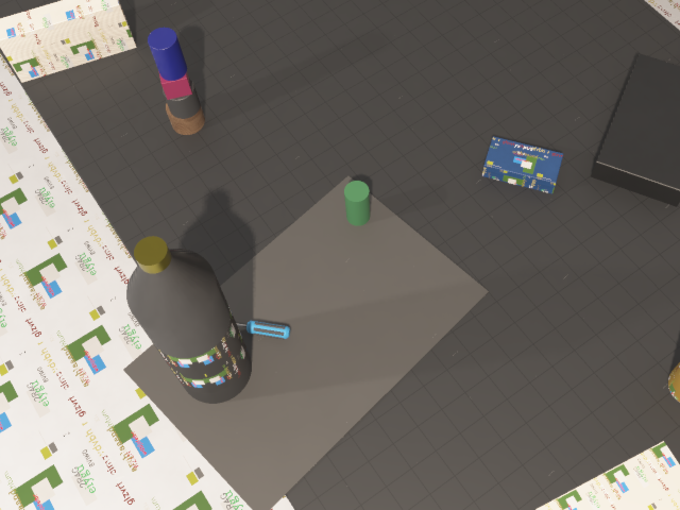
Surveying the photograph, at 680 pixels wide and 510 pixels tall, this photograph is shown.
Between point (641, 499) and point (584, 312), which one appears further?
point (584, 312)

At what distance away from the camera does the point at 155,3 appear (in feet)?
4.310

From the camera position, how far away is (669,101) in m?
1.128

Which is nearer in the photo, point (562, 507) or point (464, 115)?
point (562, 507)

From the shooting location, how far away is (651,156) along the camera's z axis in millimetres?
1088

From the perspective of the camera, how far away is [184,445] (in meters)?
1.715

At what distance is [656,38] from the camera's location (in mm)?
1228

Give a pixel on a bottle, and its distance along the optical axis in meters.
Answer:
(188, 320), 0.797 meters

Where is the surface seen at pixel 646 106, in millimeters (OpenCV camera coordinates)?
(420, -203, 1126)

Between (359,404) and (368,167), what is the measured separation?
33.9 centimetres

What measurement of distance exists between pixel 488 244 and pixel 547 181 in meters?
0.117

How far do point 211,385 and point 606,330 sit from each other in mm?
484

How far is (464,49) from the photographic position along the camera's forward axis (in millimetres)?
1238

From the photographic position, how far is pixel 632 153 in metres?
1.092

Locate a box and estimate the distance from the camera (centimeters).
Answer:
(522, 165), 110.5 centimeters

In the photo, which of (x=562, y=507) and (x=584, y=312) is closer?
(x=562, y=507)

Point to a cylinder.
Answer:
[167,53]

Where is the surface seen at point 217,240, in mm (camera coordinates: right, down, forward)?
(-163, -19, 1110)

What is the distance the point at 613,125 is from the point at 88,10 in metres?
0.751

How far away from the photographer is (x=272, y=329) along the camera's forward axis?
102.6 cm
